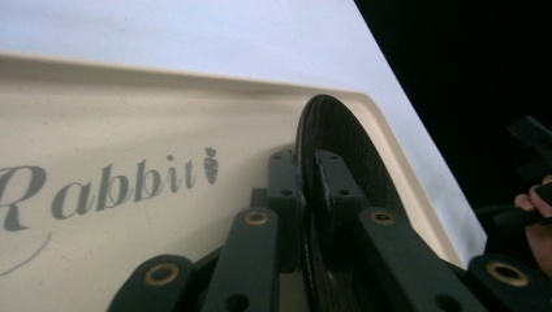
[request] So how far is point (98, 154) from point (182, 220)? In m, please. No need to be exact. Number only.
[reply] 0.04
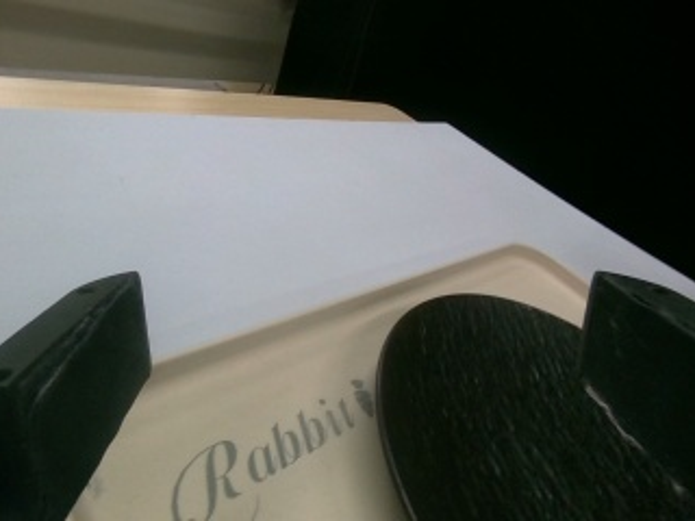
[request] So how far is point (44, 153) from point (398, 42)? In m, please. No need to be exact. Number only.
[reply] 1.38
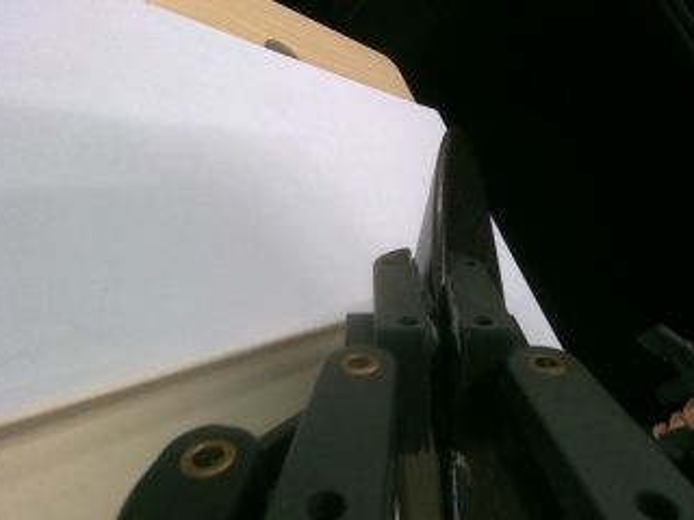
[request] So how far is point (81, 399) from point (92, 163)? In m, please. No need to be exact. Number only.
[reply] 0.11
